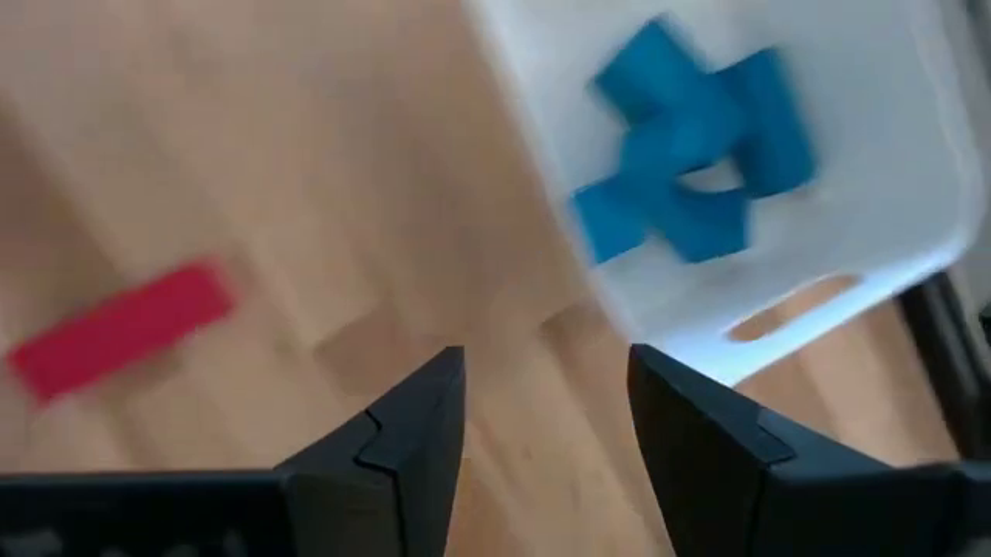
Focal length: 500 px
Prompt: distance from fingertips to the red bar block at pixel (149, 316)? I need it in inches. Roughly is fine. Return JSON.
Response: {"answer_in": 7}

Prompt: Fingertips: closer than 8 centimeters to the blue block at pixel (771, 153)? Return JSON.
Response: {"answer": false}

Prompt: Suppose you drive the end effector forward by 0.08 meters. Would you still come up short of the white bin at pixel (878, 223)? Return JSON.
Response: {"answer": true}

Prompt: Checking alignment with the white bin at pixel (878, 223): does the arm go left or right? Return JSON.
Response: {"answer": "right"}

